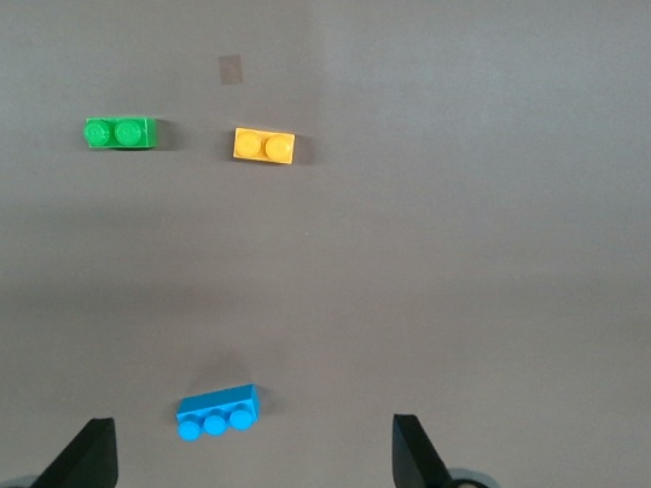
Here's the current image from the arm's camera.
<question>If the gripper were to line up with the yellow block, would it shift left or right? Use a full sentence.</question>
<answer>For alignment with the yellow block, the direction of travel is left.</answer>
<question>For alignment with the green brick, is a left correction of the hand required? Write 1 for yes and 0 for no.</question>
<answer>1</answer>
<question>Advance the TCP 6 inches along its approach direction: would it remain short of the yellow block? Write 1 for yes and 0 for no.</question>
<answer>1</answer>
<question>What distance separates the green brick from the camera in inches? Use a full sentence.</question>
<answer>The green brick appears at a camera distance of 18.7 inches.</answer>
